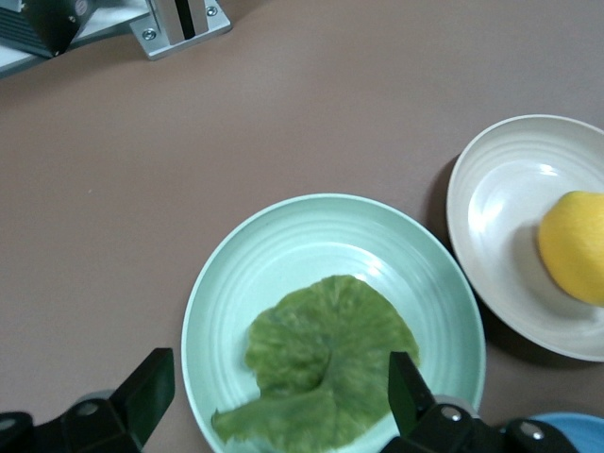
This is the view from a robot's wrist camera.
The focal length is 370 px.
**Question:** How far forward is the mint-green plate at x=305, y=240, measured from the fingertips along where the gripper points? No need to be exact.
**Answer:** Roughly 11 cm.

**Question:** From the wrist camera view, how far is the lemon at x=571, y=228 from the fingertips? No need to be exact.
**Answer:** 22 cm in a straight line.

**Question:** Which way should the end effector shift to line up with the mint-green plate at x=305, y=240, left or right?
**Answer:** Right, judging by the image.

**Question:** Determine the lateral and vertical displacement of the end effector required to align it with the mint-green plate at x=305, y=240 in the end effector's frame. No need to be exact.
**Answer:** It's 1 cm right and 5 cm up.

